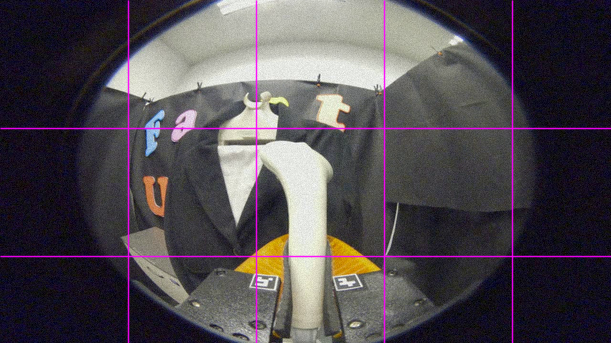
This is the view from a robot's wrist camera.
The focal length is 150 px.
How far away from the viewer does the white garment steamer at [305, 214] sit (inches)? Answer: 4.3 in
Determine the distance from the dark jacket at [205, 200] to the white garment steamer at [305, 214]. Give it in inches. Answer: 8.0 in
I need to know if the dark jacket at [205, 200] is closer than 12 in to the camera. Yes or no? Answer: yes
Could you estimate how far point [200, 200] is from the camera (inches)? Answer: 8.3 in
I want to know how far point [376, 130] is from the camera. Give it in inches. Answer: 31.3 in
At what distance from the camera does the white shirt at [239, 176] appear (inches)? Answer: 9.5 in
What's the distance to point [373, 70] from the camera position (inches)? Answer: 32.3 in
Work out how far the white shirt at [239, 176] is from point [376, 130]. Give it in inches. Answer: 31.6 in
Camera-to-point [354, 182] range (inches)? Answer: 10.5 in
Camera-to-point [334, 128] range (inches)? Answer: 11.2 in
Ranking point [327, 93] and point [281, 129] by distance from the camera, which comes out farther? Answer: point [327, 93]
